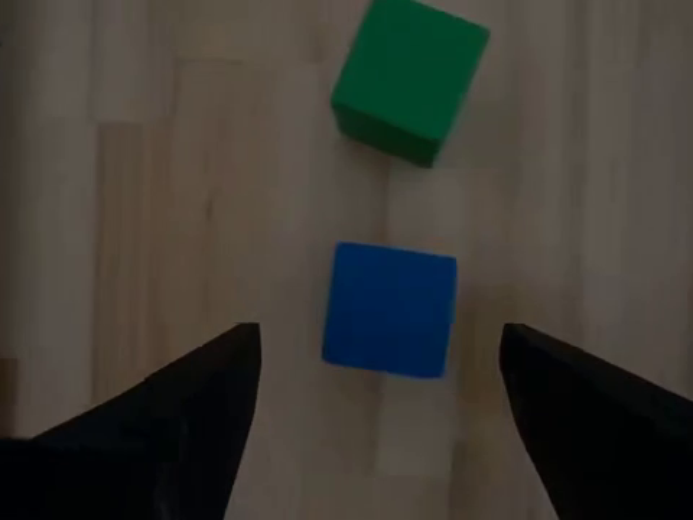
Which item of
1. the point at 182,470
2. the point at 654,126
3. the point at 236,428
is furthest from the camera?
the point at 654,126

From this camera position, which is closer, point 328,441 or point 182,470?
point 182,470

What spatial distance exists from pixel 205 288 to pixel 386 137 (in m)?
0.070

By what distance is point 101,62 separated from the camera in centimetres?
14.7

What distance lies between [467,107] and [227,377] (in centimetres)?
10.3

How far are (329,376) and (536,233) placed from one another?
0.074 meters

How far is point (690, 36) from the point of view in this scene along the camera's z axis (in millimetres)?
133

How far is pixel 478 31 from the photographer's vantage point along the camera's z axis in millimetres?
109

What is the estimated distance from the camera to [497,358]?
0.445 feet

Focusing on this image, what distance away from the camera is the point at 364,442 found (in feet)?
0.452

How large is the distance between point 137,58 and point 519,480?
172mm

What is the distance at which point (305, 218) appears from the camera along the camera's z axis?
14.1cm

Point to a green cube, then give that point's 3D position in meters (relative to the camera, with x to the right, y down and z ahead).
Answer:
(409,77), at (0.015, -0.043, 0.111)

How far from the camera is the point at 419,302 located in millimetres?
108

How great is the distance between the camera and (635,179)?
134 millimetres

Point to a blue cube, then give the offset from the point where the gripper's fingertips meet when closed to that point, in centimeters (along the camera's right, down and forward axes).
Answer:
(390, 308), offset (0.1, -0.9, -0.1)

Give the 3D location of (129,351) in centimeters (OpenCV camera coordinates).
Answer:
(-6.8, 2.9, 14.4)

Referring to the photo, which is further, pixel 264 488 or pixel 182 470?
pixel 264 488

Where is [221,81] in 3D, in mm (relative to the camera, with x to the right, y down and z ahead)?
(-39, -55, 144)
